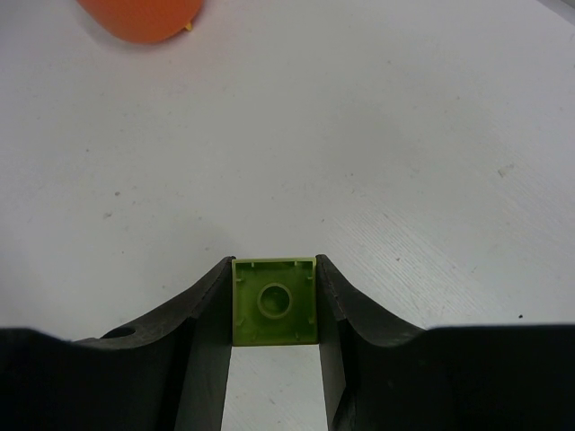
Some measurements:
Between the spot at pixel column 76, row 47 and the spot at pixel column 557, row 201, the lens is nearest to the spot at pixel column 557, row 201.
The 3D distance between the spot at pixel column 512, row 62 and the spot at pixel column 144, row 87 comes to seventeen inches.
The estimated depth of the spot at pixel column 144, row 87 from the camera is seventeen inches.
